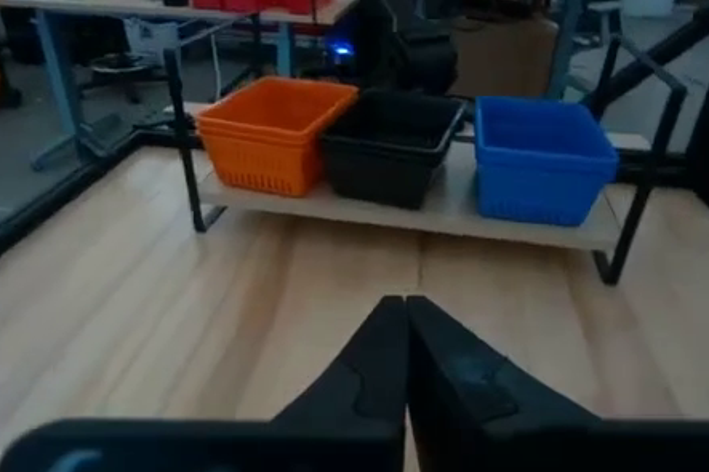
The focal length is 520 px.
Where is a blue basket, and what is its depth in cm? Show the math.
Position in the image: (557, 173)
Edges: (477, 161), (616, 161)
Apparent size = 616 - 477 = 139 px
True size: about 11.1 cm
Depth = focal length * true size / apparent size = 520 * 11.1 / 139 = 41.5 cm
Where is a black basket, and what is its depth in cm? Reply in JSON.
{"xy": [362, 152], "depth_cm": 45.5}
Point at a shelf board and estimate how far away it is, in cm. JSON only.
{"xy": [447, 216], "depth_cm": 48.0}
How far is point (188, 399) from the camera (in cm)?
34.8
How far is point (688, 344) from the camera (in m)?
0.410
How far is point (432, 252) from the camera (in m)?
0.509
